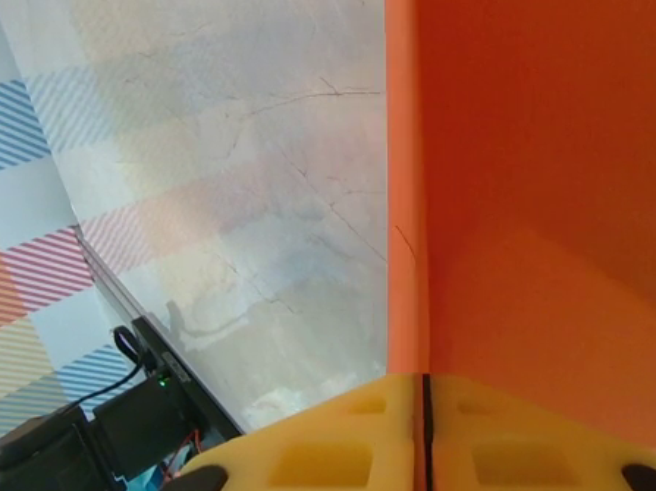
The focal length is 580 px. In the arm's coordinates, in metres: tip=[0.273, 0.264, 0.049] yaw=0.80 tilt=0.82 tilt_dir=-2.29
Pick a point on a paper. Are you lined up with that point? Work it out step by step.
Paper: at (628, 126)
Spot straight below the gripper: (559, 300)
Gap right in the picture ≈ 0.008 m
Gap up in the picture ≈ 0.039 m
Picture right, in the arm's axes = (cos(yaw), sin(yaw)) = (cos(0.80), sin(0.80)) = (0.697, 0.717)
Picture up, in the arm's axes = (-sin(yaw), cos(yaw)) = (-0.717, 0.697)
Move = gap right · picture right + gap up · picture up = 0.008 · (0.697, 0.717) + 0.039 · (-0.717, 0.697) = (-0.022, 0.033) m
New position = tip + move = (0.273, 0.264) + (-0.022, 0.033) = (0.251, 0.297) m
Length of the move = √((-0.022)² + 0.033²) = 0.040 m
Lined up (within 0.02 m)? 0.040 ≥ 0.02, so no
